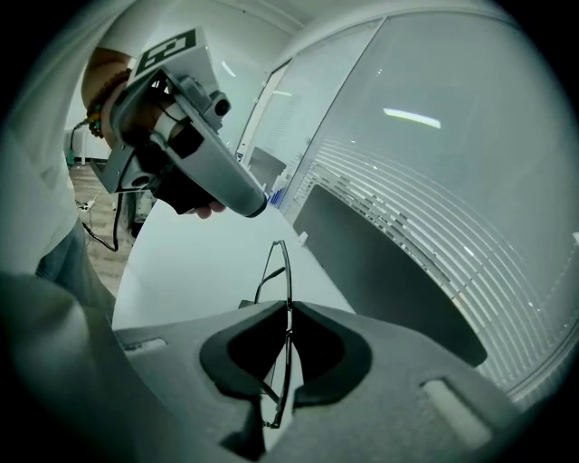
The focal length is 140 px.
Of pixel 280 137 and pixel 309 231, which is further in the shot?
pixel 280 137

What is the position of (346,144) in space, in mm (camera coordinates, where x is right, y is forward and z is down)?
(241, 500, -367)

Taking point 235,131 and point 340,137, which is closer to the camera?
point 340,137

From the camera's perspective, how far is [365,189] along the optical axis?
433mm

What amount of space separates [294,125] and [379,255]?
959 millimetres

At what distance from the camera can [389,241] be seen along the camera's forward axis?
34.7 cm

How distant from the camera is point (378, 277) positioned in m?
0.352

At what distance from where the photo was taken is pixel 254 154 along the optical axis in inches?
50.16

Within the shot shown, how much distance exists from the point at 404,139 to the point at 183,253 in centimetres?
76.5

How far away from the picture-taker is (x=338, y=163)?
531 millimetres

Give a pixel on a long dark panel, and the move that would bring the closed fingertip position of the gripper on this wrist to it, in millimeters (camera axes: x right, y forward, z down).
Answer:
[380, 262], offset (273, 249, 41)

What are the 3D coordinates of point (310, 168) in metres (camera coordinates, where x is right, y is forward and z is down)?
(0.106, 0.660, -0.318)

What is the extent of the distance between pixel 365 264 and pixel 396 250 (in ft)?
0.337

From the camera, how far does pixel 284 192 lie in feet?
2.638

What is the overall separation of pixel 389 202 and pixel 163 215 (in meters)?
0.776

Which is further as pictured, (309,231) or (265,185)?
(265,185)

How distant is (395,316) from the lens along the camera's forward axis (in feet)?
0.945

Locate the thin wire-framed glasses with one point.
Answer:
(288, 275)

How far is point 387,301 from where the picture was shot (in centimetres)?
31.6
